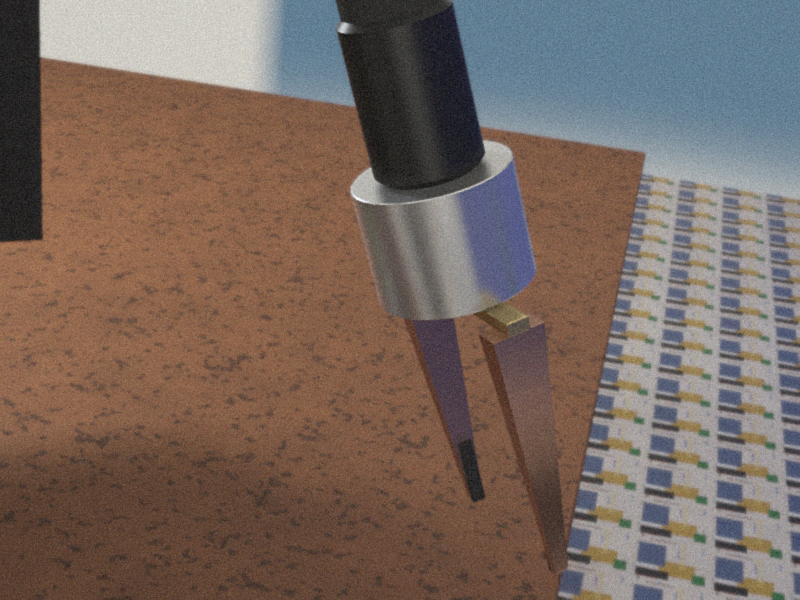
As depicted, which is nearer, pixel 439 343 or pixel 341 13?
pixel 341 13

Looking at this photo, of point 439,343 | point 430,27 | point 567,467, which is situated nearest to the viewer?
point 430,27

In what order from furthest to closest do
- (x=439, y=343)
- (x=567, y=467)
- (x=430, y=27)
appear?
1. (x=567, y=467)
2. (x=439, y=343)
3. (x=430, y=27)

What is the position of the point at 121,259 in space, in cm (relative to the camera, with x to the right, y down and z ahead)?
(-30.3, -4.4, 148.9)

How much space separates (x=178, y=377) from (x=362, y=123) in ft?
2.552

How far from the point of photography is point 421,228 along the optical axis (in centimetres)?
50.7

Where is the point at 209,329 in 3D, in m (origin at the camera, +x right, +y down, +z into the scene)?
(-0.189, 0.029, 1.353)

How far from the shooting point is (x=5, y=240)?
115.0cm

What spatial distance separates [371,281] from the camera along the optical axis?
1500 millimetres

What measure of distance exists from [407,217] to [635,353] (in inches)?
121.88

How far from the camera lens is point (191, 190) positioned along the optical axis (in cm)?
170.3

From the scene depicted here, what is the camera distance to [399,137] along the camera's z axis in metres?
0.504

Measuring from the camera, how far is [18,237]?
115.3 cm

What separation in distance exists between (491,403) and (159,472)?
32.6 centimetres

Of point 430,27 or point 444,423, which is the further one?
point 444,423

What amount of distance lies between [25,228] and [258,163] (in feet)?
2.268

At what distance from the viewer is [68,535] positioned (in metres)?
1.017

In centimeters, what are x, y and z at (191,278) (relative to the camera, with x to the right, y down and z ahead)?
(-22.3, -2.3, 146.1)

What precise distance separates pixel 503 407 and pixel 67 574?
0.545 metres

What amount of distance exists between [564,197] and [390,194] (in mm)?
1320

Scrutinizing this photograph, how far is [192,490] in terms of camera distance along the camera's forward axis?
1.088 m

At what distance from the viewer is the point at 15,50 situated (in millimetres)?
1087
